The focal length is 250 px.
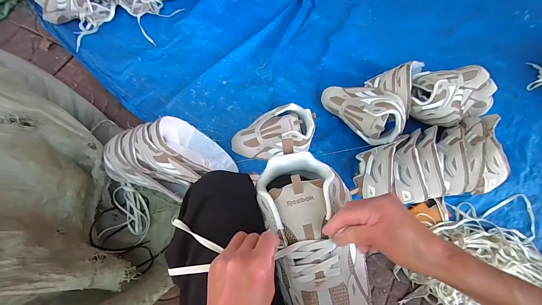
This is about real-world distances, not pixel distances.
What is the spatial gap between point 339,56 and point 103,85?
2.591 feet

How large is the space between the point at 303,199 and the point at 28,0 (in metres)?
1.262

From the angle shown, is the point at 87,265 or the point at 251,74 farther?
the point at 251,74

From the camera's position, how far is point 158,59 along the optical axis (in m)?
0.832

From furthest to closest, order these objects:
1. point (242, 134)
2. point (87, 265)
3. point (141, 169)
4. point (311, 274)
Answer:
point (242, 134)
point (141, 169)
point (87, 265)
point (311, 274)

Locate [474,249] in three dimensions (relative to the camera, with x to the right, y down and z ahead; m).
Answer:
(0.520, 0.248, 0.648)

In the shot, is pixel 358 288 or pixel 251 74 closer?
pixel 358 288

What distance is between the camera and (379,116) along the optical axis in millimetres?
679

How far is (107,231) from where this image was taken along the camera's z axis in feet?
2.116

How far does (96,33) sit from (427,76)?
106.0cm

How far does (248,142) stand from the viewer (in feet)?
2.417

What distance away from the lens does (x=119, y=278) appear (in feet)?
1.694

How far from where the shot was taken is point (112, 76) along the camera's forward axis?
81.5 centimetres

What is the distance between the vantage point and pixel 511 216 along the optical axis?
72.2 cm

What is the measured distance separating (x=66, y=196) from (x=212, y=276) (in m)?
0.493

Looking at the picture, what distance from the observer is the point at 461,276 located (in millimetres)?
223

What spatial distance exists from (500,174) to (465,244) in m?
0.196

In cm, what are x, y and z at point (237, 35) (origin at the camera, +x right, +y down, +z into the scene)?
(-12.1, -42.2, 91.4)

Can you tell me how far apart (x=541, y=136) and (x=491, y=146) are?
1.193 feet

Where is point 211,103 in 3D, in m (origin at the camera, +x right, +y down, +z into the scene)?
(-0.189, -0.157, 0.808)

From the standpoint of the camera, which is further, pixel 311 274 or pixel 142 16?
pixel 142 16

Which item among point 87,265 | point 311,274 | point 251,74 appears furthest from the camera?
point 251,74

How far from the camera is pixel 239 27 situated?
92.9 cm
